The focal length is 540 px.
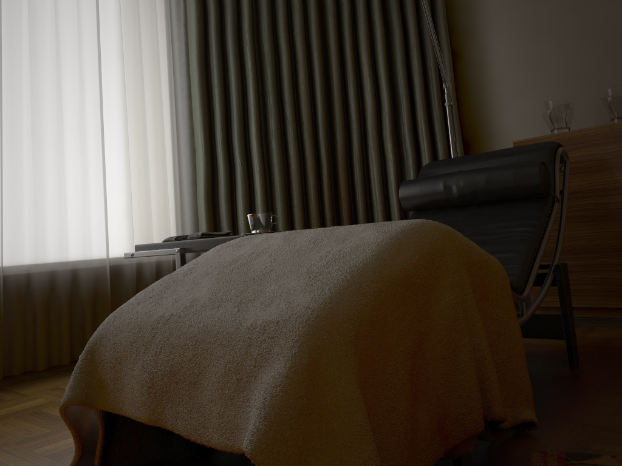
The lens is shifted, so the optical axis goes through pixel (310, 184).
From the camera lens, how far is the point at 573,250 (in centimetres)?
248

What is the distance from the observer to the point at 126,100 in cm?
271

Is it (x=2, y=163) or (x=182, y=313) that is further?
(x=2, y=163)

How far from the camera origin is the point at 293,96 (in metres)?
3.02

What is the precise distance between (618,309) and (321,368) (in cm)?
211

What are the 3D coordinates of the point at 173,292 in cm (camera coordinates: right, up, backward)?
(-29, -23, -113)

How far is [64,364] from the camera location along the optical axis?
2.29m

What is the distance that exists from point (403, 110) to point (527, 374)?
200 centimetres

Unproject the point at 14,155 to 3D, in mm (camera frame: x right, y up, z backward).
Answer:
(-1247, 125, -2260)

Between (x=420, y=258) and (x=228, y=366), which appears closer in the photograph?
(x=228, y=366)

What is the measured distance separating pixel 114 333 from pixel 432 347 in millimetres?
632

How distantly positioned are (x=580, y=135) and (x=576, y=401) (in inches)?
55.7

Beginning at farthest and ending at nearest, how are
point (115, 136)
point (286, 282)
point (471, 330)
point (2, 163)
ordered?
point (115, 136) > point (2, 163) > point (471, 330) > point (286, 282)

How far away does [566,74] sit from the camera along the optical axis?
2.93 metres

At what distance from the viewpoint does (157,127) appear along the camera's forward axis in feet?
9.32

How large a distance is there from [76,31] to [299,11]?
47.2 inches

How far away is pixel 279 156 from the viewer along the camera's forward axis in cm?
293

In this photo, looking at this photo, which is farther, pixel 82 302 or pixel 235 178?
pixel 235 178

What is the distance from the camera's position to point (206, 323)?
94 cm

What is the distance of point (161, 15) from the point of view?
2977 mm

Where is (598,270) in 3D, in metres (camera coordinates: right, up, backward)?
(1.29, -0.39, -2.41)

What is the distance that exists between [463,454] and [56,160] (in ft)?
6.78

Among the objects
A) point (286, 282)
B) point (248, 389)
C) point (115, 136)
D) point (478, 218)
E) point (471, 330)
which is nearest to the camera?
point (248, 389)
